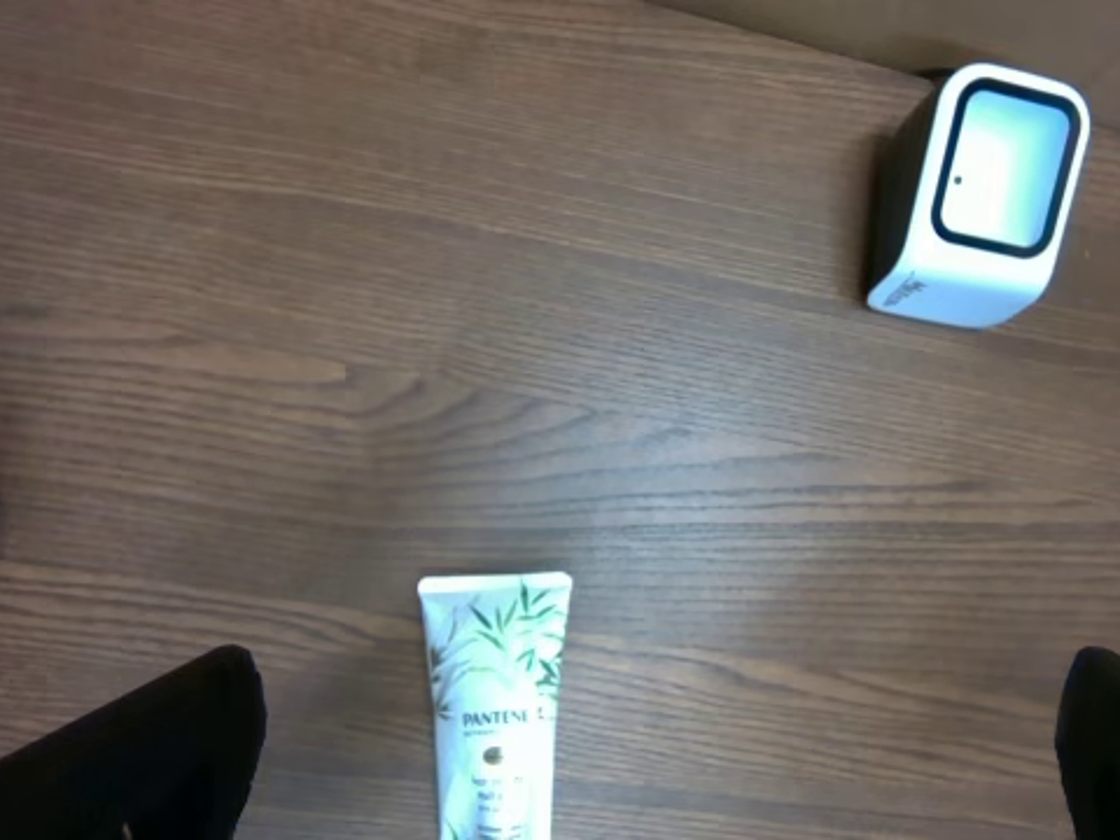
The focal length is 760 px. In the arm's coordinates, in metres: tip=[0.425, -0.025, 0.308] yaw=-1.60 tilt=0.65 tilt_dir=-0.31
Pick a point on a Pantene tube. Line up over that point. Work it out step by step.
Pantene tube: at (491, 617)
Spot straight below the gripper: (522, 578)
Gap right in the picture ≈ -0.014 m
Gap up in the picture ≈ -0.018 m
Picture right, in the arm's axes = (cos(yaw), sin(yaw)) = (cos(-1.60), sin(-1.60)) = (-0.029, -1.000)
Picture up, in the arm's axes = (-sin(yaw), cos(yaw)) = (1.000, -0.029)
Move = gap right × picture right + gap up × picture up = -0.014 × (-0.029, -1.000) + (-0.018) × (1.000, -0.029) = (-0.018, 0.015) m
Goal = tip + move = (0.425, -0.025) + (-0.018, 0.015) = (0.407, -0.010) m
Length of the move = √((-0.018)² + 0.015²) = 0.023 m
Lined up before the move (within 0.02 m)? 0.023 ≥ 0.02, so no
